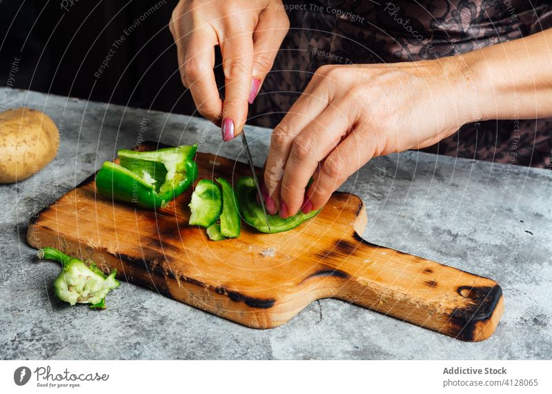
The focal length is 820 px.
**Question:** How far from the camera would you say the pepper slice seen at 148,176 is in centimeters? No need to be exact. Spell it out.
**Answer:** seventy centimetres

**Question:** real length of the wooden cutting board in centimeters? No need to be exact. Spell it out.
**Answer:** thirty-six centimetres

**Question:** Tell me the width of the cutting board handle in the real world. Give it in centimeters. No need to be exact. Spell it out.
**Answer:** five centimetres

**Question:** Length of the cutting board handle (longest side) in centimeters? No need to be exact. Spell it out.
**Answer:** thirteen centimetres

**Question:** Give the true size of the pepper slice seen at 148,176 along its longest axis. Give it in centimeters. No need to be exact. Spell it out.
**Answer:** nine centimetres

